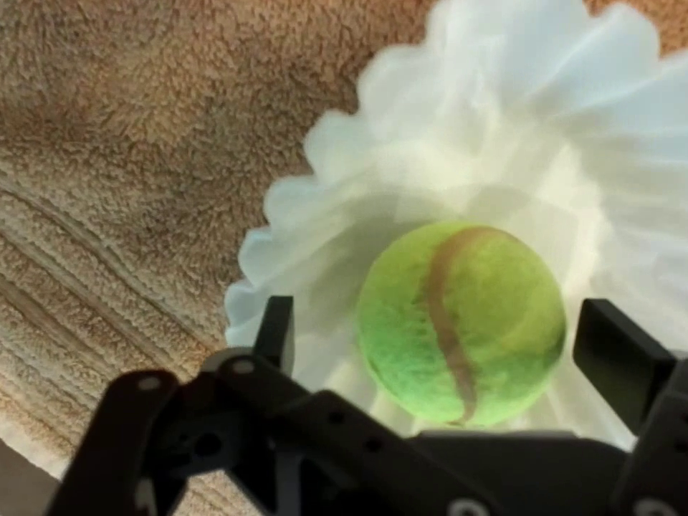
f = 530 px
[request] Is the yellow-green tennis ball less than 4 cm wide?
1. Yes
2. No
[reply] 2. No
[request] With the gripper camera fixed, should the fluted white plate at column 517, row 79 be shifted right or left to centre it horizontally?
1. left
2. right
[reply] 1. left
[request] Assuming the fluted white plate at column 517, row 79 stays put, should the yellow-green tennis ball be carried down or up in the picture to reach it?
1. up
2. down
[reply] 1. up
